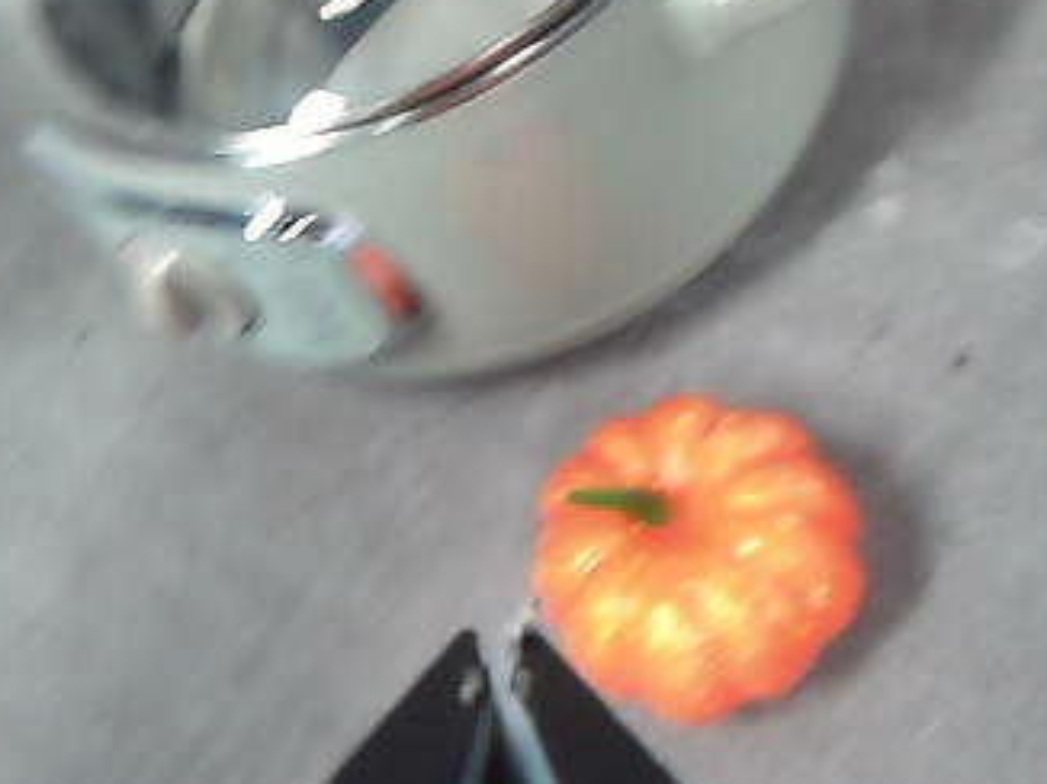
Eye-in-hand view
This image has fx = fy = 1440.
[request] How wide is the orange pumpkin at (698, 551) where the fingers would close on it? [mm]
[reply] Approx. 82 mm
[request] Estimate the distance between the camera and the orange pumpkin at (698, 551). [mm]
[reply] Approx. 352 mm
